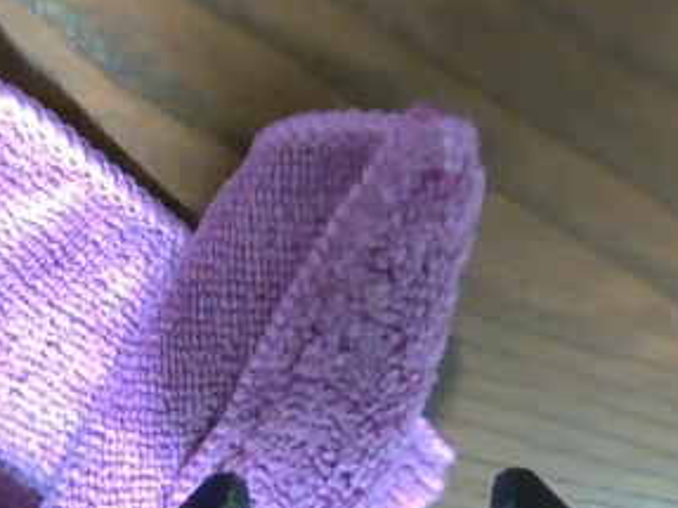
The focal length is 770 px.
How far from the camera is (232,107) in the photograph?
126 mm

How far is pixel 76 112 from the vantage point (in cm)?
12.0

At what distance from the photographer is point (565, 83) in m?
0.141

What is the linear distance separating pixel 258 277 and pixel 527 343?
67mm

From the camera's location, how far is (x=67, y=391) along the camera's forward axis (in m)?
0.128

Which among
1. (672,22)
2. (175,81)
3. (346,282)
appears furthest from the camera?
(672,22)

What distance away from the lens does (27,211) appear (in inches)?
4.67

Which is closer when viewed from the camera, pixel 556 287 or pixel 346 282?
pixel 346 282

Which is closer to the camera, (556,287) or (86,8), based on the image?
(86,8)

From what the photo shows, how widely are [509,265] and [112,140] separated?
76 millimetres

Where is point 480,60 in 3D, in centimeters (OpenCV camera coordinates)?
(2.5, -3.4, 13.5)

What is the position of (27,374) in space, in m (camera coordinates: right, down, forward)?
(-0.050, 0.020, 0.126)

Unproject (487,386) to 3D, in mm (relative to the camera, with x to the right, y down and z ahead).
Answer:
(30, 27, 154)

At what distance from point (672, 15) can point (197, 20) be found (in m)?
0.089

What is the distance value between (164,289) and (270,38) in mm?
44

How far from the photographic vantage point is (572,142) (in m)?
0.145

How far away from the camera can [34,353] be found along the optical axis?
0.125 meters

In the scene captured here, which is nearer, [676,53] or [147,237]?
[147,237]

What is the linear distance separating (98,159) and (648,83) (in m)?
0.102

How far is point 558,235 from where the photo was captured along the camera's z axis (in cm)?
14.9

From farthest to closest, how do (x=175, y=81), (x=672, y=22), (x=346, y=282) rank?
(x=672, y=22) → (x=175, y=81) → (x=346, y=282)

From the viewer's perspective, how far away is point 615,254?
15.4cm

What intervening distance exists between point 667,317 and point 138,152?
113 millimetres
